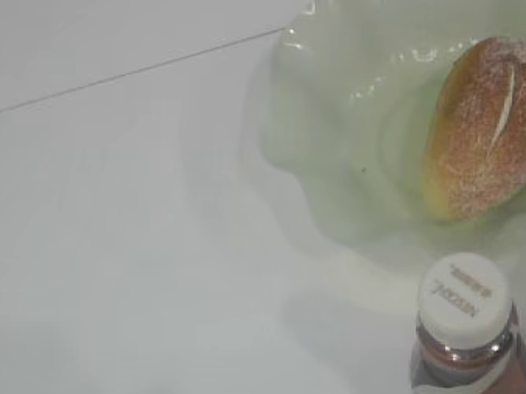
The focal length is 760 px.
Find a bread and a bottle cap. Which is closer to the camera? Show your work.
Bread: pixel (495, 121), depth ≈ 40.3 cm
Bottle cap: pixel (464, 298), depth ≈ 25.8 cm
Comparison: 25.8 < 40.3
Closer to the camera: bottle cap
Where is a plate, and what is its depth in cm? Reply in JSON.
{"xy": [360, 62], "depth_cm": 48.5}
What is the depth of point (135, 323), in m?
0.467
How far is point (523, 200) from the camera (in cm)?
43.3
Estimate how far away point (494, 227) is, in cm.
44.1
